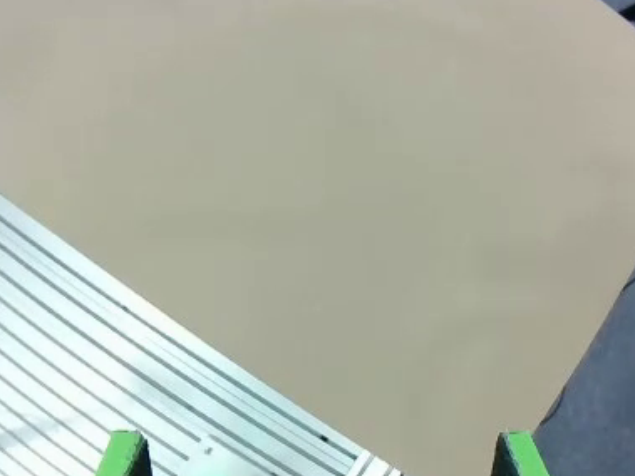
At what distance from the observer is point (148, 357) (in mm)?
745

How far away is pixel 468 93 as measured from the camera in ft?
2.109

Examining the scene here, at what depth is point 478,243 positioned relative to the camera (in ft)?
2.065

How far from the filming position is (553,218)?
2.082 ft

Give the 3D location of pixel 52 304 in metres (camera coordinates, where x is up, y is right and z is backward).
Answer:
(-0.084, -0.349, -0.747)

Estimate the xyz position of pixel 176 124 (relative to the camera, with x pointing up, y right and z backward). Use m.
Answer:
(0.121, -0.150, -0.630)

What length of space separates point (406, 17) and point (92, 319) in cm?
53.4

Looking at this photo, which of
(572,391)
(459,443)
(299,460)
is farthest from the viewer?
(572,391)

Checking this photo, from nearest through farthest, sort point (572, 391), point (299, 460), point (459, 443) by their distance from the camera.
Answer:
point (459, 443) → point (299, 460) → point (572, 391)

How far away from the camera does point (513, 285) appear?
62.7 centimetres

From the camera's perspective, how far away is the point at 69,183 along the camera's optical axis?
0.622 m

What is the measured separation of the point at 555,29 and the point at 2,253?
762mm

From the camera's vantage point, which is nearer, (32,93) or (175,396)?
(32,93)

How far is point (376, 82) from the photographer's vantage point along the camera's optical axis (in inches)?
25.21

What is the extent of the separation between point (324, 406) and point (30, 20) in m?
0.556

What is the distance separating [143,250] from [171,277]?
4.2cm

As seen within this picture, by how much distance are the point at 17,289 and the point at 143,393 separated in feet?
0.730

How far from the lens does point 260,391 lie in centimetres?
74.5

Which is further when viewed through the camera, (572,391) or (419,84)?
(572,391)

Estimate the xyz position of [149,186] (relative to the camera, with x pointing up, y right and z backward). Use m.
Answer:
(0.055, -0.176, -0.624)

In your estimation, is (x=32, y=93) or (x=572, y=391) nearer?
(x=32, y=93)

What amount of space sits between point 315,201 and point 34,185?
311mm

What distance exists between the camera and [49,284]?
74.9cm
